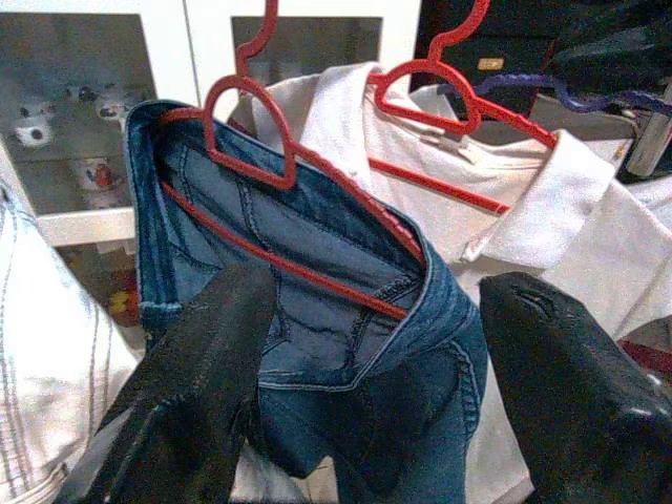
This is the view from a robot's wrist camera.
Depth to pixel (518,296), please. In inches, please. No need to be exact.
3 inches.

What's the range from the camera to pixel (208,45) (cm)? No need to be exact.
Its depth is about 67 centimetres.

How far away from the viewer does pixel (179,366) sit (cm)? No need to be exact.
It's about 6 centimetres away.

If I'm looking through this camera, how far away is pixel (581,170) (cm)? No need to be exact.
Close to 25 centimetres.

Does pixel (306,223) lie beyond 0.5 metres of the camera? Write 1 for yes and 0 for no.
0

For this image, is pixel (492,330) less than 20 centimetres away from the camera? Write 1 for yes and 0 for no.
1

